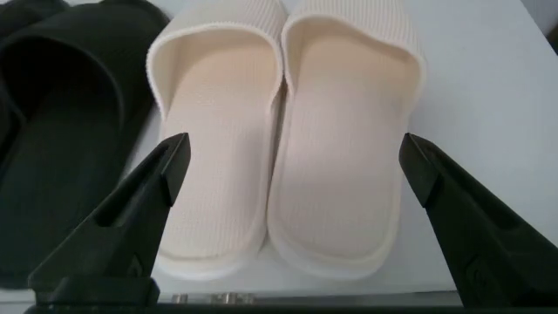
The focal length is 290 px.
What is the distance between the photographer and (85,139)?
225 millimetres

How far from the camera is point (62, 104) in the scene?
24.0 centimetres

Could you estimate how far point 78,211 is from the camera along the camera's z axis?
20.2cm

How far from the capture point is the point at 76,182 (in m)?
0.212

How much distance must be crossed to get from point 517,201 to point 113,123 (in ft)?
0.994

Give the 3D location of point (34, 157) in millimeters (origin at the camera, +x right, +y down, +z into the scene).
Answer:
(-192, 1, 223)

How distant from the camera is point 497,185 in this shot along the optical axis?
0.199 meters

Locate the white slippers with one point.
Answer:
(279, 149)

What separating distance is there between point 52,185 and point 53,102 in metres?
0.077

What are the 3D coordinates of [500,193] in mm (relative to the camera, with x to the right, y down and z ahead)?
(156, 26, 197)

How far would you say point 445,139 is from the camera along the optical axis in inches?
8.59

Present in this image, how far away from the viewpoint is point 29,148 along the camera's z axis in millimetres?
227

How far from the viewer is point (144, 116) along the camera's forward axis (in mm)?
235
